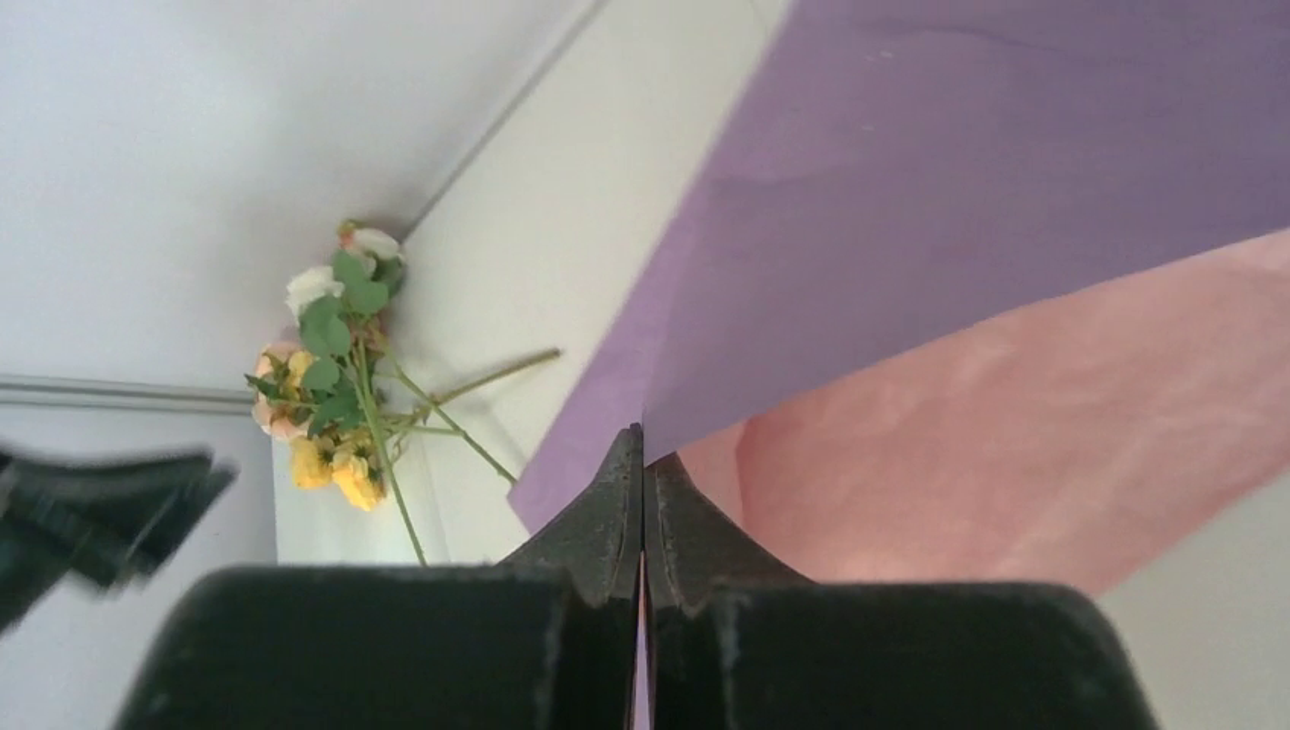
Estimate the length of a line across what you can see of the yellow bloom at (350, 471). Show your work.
Physical size: about 6.7 cm
Opposite edges: (336, 452), (375, 504)
Apparent size = sqrt((375 - 336)^2 + (504 - 452)^2) = 65 px
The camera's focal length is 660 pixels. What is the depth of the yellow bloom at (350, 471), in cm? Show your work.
Distance from the camera = focal length * physical size / apparent size = 660 * 6.7 / 65 = 68.0 cm
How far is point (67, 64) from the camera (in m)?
0.483
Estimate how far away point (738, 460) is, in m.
0.385
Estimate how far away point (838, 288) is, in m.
0.355
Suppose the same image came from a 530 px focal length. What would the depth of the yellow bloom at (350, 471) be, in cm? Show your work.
Distance from the camera = focal length * physical size / apparent size = 530 * 6.7 / 65 = 54.6 cm
